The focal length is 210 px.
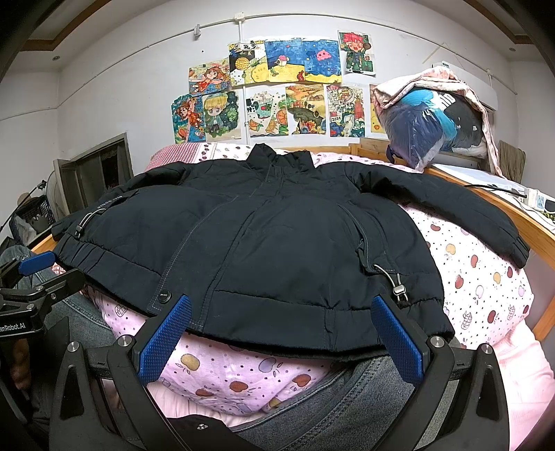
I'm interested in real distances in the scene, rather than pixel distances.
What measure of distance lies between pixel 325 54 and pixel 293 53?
213mm

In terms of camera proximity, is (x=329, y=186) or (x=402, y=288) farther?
(x=329, y=186)

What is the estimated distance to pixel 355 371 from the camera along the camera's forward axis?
14.8 cm

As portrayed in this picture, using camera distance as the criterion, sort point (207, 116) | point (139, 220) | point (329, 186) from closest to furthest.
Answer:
1. point (139, 220)
2. point (329, 186)
3. point (207, 116)

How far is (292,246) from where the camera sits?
0.215m

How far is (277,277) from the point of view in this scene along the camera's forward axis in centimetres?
18.7

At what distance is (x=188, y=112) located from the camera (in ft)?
4.028

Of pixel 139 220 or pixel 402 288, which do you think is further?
pixel 139 220

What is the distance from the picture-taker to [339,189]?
45.5 cm

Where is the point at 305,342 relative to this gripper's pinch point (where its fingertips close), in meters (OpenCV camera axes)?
(0.020, 0.048, 0.022)

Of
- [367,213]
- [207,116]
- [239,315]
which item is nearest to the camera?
[239,315]

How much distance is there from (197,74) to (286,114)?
713 mm

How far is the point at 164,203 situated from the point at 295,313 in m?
0.215

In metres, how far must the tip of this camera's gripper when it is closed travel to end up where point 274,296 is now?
0.049

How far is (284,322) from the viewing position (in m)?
0.162

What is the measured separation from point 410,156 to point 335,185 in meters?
0.351

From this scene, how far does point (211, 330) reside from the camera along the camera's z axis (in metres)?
0.153

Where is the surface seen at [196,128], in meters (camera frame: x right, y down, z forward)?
(-0.571, -0.739, 1.285)

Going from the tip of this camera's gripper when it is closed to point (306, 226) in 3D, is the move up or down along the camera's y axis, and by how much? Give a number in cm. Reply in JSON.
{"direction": "up", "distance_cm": 4.6}

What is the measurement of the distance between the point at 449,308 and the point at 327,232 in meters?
0.167

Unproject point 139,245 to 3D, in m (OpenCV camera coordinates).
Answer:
(-0.151, 0.012, 0.198)

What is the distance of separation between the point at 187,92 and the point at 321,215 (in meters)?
1.490

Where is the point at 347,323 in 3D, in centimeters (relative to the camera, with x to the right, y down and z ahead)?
(5.7, 7.4, 16.1)

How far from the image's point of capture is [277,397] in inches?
6.77

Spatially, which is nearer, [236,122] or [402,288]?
[402,288]

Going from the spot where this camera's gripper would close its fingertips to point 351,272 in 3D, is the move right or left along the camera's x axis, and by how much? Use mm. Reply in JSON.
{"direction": "right", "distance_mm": 71}

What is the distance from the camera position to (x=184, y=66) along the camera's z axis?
3.470 feet
